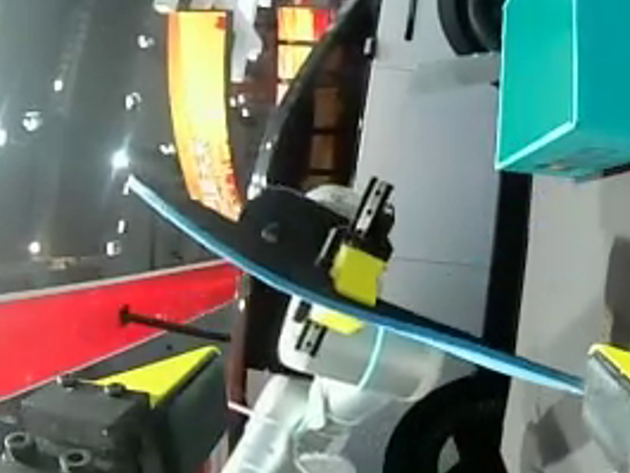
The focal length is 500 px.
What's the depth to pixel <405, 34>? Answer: 268.3 cm
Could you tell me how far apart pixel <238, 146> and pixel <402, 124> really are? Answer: 393.5 cm
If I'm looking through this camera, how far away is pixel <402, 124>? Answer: 270.7 cm
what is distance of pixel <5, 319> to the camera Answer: 480.8 cm
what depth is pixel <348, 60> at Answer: 276.8 cm
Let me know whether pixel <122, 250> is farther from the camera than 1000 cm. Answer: No
